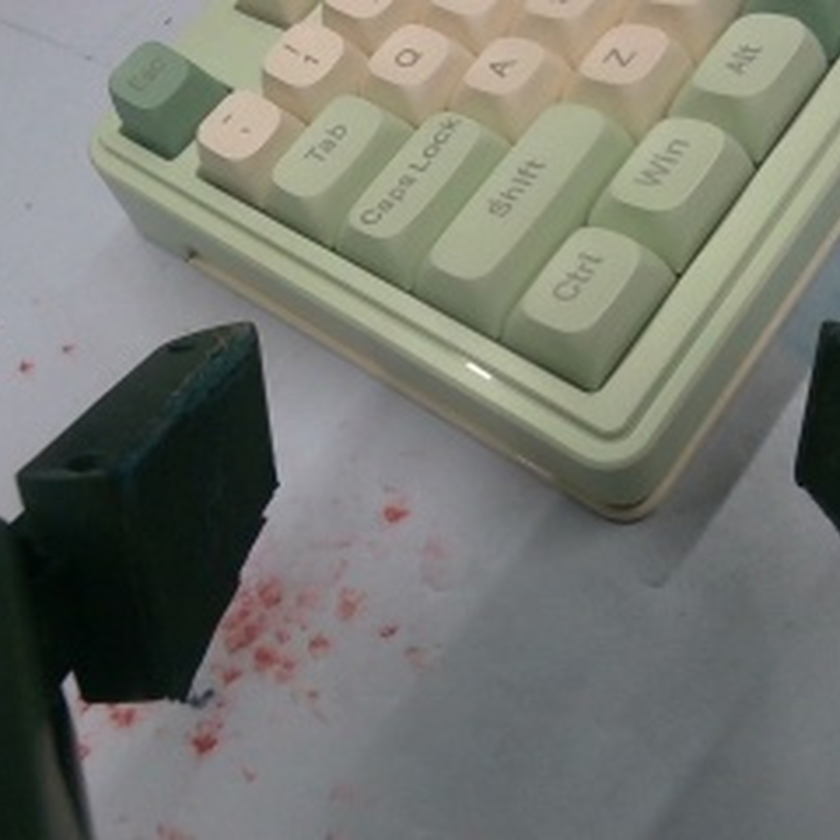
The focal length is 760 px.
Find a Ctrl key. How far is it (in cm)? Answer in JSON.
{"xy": [582, 313], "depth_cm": 10.9}
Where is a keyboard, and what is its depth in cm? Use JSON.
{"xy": [530, 190], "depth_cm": 12.1}
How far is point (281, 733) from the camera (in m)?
0.13
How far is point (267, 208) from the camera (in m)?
0.14
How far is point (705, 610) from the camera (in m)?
0.12
